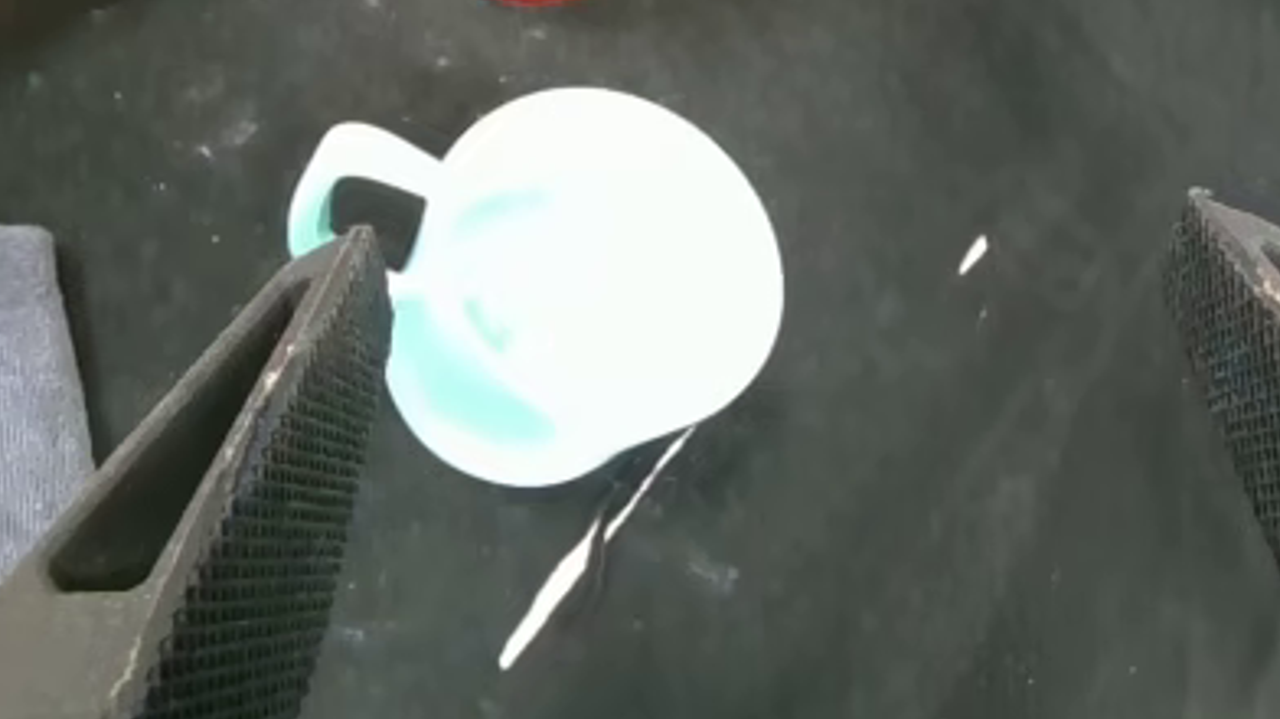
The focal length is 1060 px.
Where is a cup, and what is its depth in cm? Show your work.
Pixel: (592, 282)
Endpoints: (478, 123), (627, 447)
Size in the image = sqrt((627 - 478)^2 + (447 - 123)^2) = 357 px
True size ≈ 7.4 cm
Distance from the camera = focal length * true size / size in the image = 1060 * 7.4 / 357 = 22.0 cm
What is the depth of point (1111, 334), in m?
0.415
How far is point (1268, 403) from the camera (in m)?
0.101
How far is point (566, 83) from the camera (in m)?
0.348
